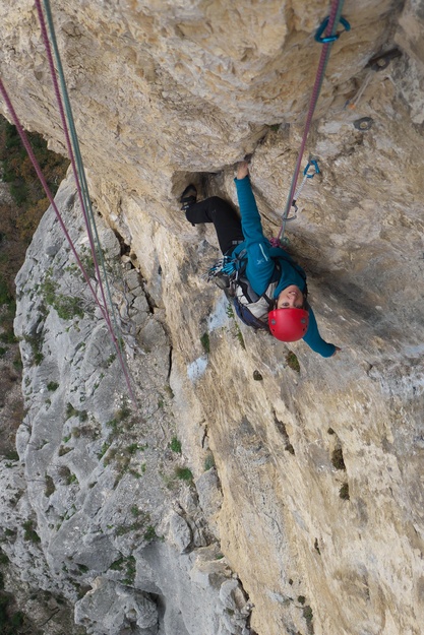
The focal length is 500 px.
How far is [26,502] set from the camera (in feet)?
51.4

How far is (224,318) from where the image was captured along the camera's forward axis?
881 cm

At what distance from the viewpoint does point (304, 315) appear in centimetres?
506

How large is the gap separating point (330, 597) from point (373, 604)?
3.61ft

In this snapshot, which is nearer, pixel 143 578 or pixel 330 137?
pixel 330 137

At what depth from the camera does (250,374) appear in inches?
323

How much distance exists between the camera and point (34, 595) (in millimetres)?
18188

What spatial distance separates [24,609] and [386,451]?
1816 cm

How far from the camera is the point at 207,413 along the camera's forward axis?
10.6 metres

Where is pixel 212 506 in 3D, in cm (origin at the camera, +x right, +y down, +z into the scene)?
(0, 421, 1112)

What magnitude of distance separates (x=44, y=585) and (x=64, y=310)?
9307 mm

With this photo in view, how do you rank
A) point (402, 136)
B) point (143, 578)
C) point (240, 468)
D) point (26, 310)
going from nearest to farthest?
point (402, 136), point (240, 468), point (143, 578), point (26, 310)

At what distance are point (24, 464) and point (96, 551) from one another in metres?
3.76

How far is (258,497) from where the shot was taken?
910 centimetres

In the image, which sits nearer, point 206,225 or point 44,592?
point 206,225

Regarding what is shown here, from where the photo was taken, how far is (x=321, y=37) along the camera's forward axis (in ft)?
10.7

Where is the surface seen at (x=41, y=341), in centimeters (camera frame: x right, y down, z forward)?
(-528, 75, 1544)

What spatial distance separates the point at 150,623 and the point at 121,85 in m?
13.3

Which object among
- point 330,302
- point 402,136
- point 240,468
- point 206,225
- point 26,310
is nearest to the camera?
point 402,136

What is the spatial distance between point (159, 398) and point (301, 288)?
296 inches

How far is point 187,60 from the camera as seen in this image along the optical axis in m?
3.81

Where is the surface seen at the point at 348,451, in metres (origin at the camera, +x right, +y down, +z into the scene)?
(1.72, 1.69, 6.29)

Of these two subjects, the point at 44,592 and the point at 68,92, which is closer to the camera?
the point at 68,92
